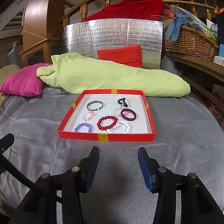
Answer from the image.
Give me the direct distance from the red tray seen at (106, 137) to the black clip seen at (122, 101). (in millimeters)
203 millimeters
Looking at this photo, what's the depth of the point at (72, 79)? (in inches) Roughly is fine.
19 inches
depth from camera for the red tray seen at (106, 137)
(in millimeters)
255 millimeters
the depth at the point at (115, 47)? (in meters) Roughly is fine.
0.90 meters
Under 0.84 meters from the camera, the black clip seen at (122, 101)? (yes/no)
Yes
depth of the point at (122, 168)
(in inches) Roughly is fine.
8 inches
